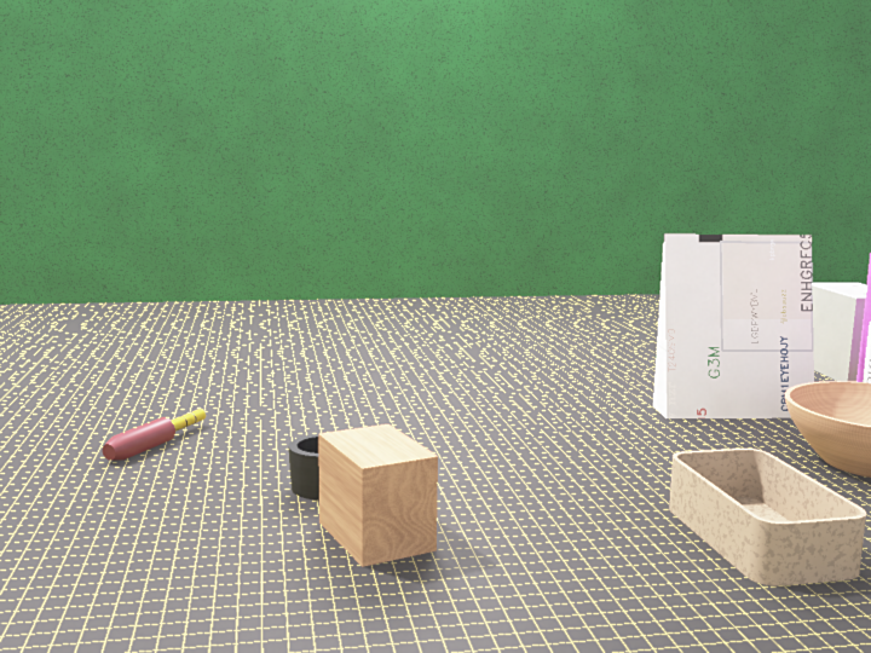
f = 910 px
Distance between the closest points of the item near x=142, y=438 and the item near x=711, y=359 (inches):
10.3 inches
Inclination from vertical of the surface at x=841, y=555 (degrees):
0 deg
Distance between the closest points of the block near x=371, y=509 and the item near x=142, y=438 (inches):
4.8 inches
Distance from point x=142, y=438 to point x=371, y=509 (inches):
6.6 inches
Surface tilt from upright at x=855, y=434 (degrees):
19 deg
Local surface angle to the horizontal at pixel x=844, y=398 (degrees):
64 deg
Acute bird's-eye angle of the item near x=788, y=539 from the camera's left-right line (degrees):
78 deg
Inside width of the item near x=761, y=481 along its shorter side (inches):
1.6 inches
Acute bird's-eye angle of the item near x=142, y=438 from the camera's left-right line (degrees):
66 deg
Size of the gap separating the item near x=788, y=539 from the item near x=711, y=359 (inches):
4.8 inches
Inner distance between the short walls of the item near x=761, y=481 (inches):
3.0 inches
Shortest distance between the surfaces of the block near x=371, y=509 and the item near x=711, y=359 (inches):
8.2 inches
